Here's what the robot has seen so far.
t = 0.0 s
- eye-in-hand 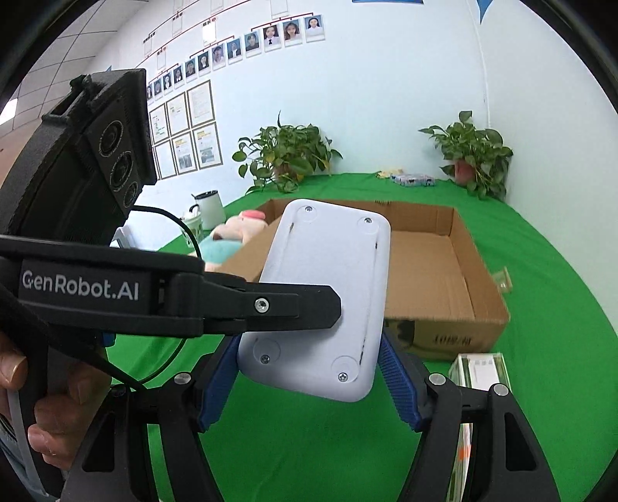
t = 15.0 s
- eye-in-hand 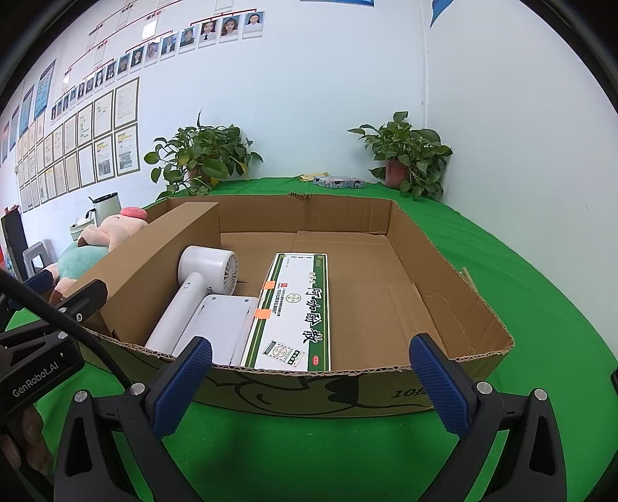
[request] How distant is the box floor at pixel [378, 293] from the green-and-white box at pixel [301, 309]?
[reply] They're about 125 mm apart.
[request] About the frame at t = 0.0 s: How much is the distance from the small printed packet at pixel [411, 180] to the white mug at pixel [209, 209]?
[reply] Around 837 mm.
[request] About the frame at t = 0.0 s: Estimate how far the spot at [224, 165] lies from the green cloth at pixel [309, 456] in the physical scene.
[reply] approx 1710 mm
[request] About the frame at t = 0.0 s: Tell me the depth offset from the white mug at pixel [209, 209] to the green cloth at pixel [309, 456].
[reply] Estimated -498 mm.
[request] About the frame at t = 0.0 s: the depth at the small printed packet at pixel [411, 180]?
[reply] 936 mm from the camera.
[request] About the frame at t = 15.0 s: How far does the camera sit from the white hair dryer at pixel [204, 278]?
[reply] Depth: 235 mm.
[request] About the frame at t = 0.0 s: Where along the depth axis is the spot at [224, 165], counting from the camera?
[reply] That's 1489 mm.
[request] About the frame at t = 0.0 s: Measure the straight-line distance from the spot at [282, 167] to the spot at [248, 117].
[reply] 572 mm or so.
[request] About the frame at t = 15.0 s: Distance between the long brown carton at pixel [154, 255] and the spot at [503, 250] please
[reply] I'd say 722 mm.
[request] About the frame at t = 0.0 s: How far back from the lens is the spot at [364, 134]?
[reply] Close to 1121 mm.
